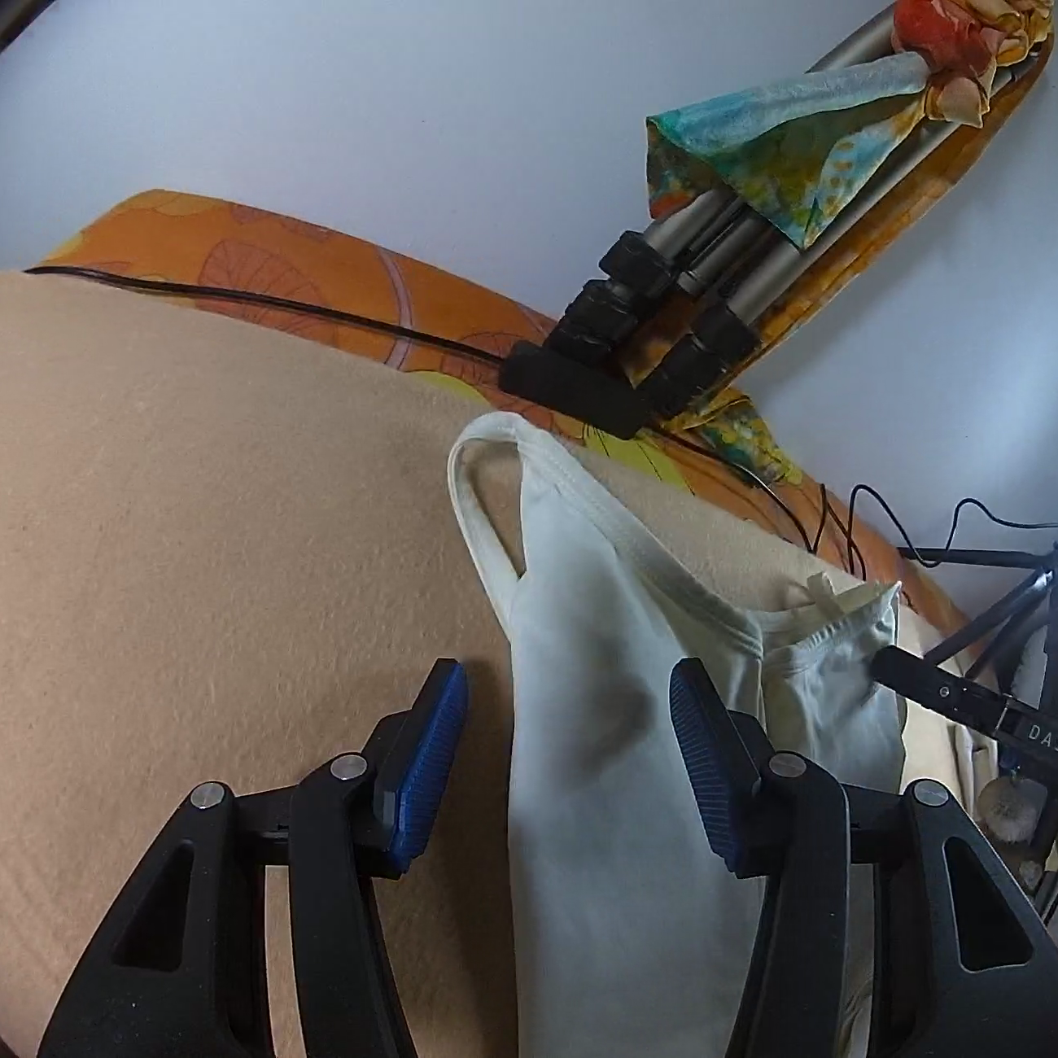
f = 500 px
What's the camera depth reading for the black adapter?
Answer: Approx. 22 centimetres.
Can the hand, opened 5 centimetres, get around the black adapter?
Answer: Yes.
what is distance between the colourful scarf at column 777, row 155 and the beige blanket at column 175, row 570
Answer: Approx. 23 centimetres.
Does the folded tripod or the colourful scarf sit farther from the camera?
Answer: The folded tripod.
